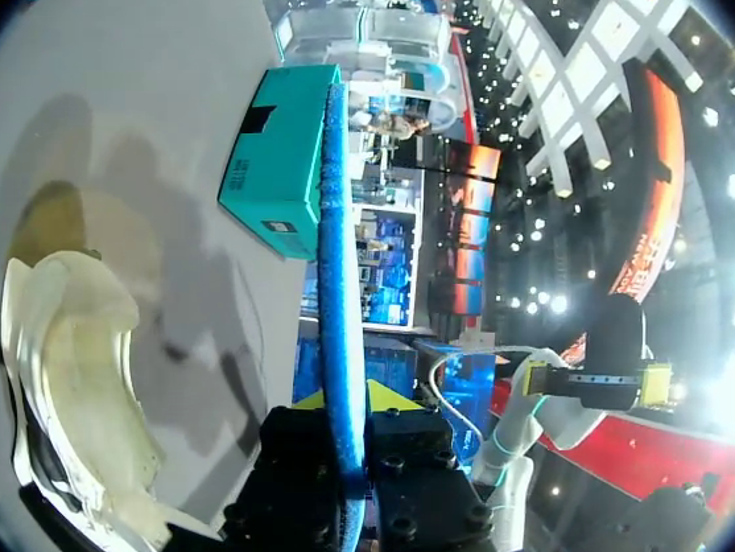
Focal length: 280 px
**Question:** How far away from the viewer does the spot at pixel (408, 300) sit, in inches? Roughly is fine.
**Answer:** 239 inches

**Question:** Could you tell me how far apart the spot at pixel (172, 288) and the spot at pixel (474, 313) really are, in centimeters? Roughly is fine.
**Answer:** 638 centimeters

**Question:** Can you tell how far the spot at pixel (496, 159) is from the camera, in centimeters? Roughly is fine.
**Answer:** 608 centimeters

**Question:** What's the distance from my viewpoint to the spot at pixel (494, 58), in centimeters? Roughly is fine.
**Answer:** 560 centimeters

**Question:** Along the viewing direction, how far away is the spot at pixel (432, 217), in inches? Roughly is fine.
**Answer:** 245 inches

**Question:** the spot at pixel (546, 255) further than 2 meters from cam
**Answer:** yes

